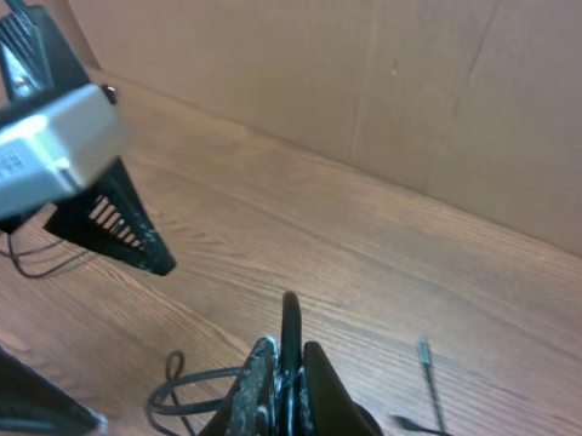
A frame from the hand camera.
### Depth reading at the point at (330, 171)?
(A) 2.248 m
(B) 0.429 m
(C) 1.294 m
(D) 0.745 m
(D) 0.745 m

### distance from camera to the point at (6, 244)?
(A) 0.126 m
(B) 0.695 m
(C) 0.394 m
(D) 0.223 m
(B) 0.695 m

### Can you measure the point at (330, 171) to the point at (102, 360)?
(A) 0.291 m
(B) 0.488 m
(B) 0.488 m

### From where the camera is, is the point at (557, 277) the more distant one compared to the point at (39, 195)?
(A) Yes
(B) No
(A) Yes

